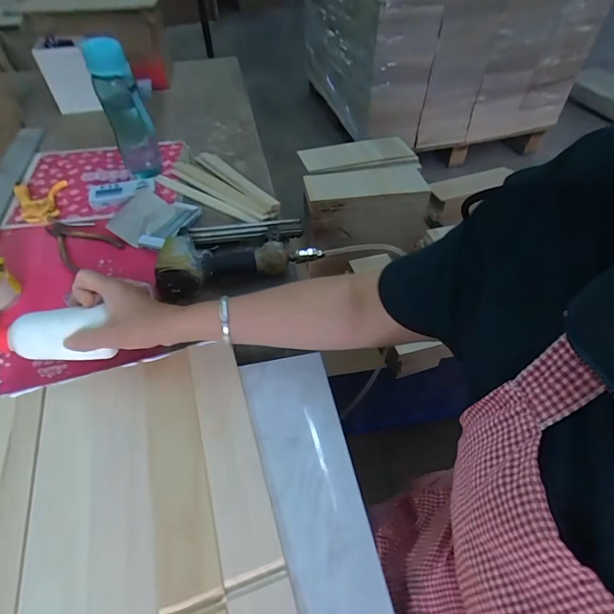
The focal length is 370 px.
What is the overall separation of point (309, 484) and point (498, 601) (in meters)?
0.212

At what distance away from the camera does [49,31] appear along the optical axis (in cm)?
101.7

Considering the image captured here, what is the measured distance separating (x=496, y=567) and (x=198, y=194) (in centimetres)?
74.2

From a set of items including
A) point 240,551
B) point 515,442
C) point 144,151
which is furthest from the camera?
point 144,151

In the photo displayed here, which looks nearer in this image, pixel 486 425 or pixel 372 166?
pixel 486 425

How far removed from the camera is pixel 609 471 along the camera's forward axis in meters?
0.186

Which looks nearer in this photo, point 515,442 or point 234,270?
point 515,442

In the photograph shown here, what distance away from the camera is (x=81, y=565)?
1.143ft

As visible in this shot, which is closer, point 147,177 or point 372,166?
point 147,177

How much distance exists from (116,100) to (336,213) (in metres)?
0.482

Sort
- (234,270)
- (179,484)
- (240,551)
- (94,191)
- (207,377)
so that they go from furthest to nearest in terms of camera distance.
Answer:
1. (94,191)
2. (234,270)
3. (207,377)
4. (179,484)
5. (240,551)

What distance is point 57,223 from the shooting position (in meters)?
0.690

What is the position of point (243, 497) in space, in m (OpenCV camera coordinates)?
(-0.065, 0.196, 0.380)

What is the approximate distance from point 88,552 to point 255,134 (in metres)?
0.892

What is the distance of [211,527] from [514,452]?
294mm

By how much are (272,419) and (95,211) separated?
0.567 meters

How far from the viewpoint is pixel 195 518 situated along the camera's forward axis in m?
0.369

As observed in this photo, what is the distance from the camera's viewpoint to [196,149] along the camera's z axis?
877 millimetres

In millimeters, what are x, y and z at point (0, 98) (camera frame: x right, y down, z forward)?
(-741, -505, 894)

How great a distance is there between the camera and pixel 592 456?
0.629 feet

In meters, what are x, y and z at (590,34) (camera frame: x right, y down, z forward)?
(1.413, -1.361, 1.843)

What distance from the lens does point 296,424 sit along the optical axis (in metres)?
0.433

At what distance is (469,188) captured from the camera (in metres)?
0.996
